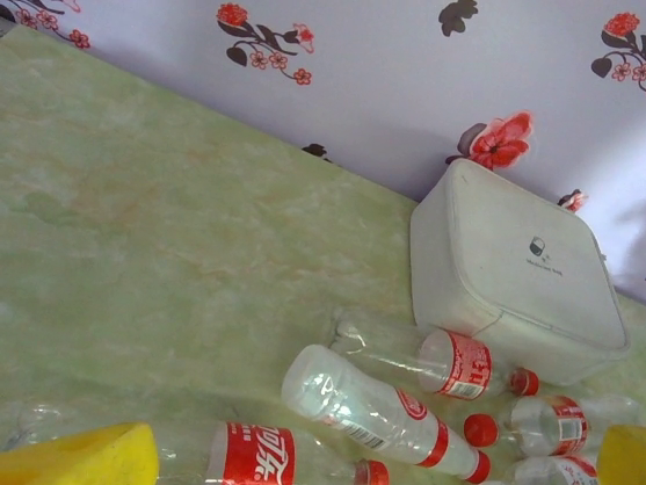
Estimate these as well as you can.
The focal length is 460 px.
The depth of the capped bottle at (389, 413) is 0.366 metres.
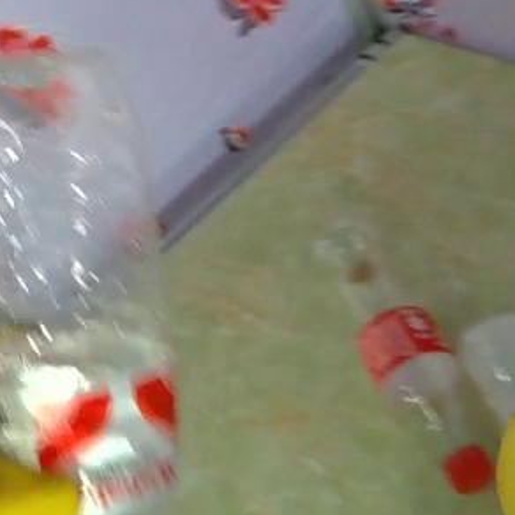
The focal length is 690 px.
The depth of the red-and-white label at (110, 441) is 0.224 metres.
